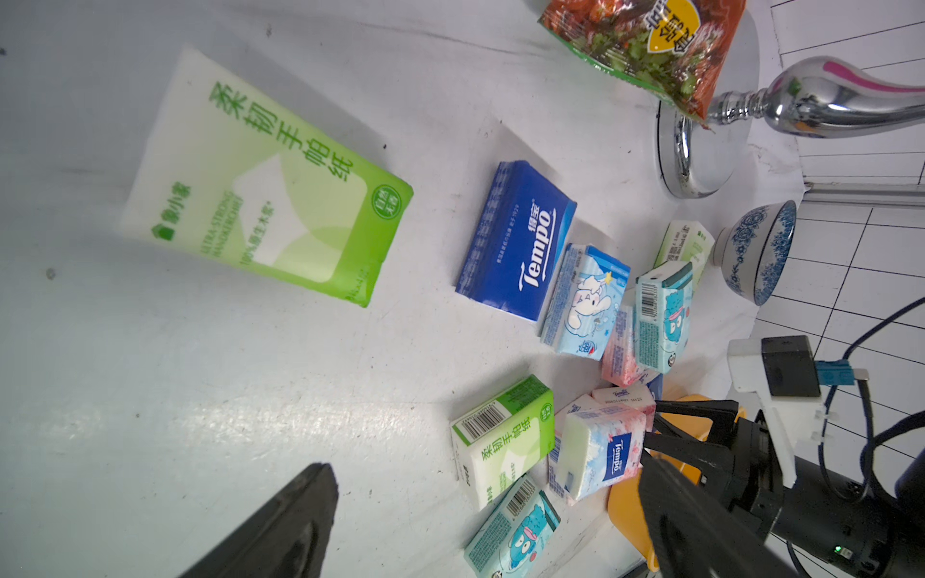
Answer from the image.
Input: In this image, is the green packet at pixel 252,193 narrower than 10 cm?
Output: yes
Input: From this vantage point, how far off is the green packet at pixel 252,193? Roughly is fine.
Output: 10 cm
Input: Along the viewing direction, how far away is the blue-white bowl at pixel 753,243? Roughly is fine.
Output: 36 cm
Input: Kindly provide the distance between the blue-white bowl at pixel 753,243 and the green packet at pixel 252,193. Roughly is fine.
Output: 45 cm
